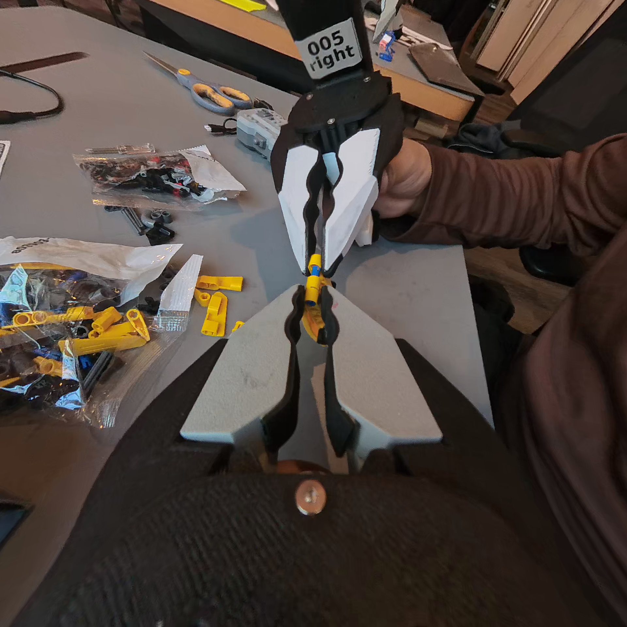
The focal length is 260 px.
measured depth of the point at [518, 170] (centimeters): 28.9
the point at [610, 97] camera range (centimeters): 76.4
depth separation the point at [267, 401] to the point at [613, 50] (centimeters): 72.2
